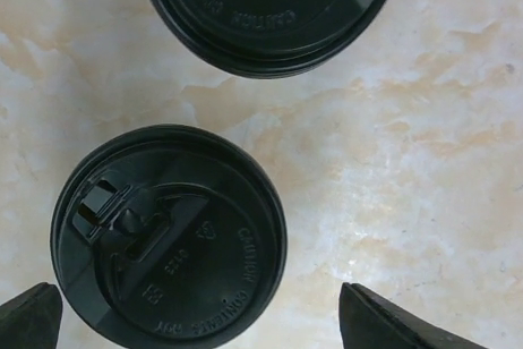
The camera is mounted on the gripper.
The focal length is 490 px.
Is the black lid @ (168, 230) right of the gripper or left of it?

left

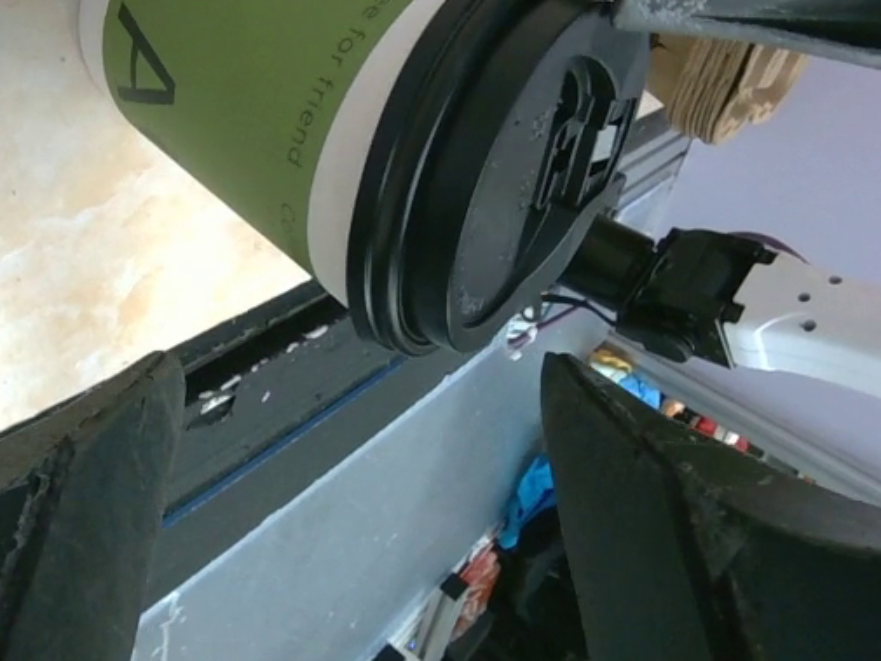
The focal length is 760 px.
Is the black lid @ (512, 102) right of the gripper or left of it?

right

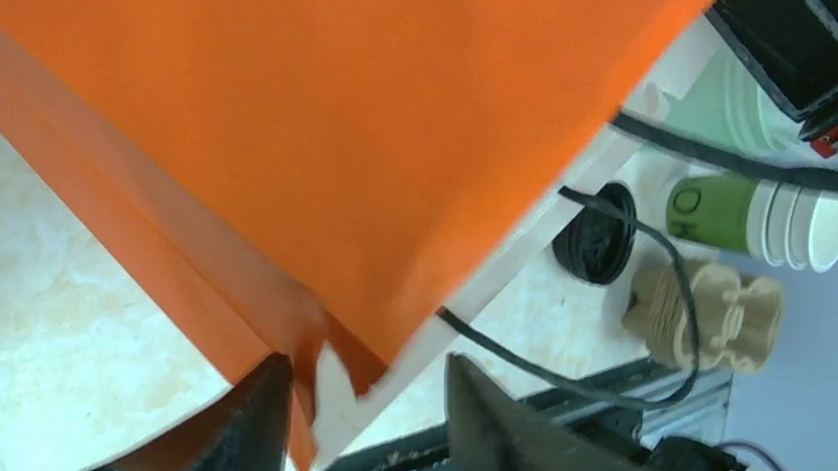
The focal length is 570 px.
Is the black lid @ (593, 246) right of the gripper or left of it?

right

